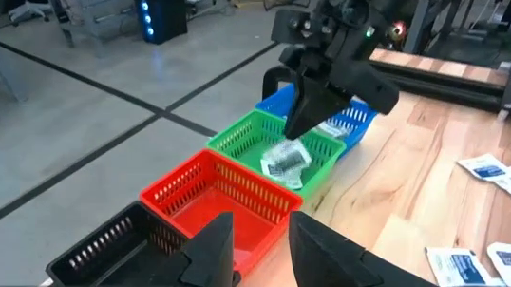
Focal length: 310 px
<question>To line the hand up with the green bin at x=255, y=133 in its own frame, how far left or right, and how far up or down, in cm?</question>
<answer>right: 2.0 cm, down: 4.9 cm</answer>
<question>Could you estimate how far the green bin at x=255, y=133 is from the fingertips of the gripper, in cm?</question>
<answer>~37.9 cm</answer>
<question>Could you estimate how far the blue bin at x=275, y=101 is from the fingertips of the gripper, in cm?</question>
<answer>~42.2 cm</answer>
